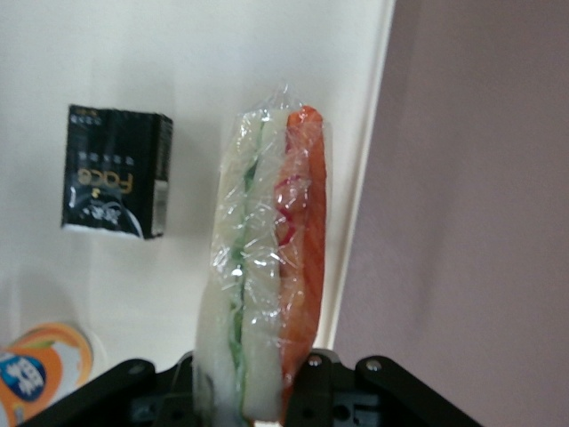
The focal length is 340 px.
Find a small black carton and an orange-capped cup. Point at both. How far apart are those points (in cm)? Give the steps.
Small black carton: pixel (117, 162), depth ~ 18.8 cm
Orange-capped cup: pixel (48, 362), depth ~ 19.4 cm
Difference across the image ~ 12.1 cm
Depth difference = 19.4 - 18.8 = 0.6 cm
Straight-line distance = sqrt(difference across the image**2 + depth difference**2) = sqrt(12.1**2 + 0.6**2) = 12.1 cm
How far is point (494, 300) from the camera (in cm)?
21.7
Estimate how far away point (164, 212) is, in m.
0.213
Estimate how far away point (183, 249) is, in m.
0.219
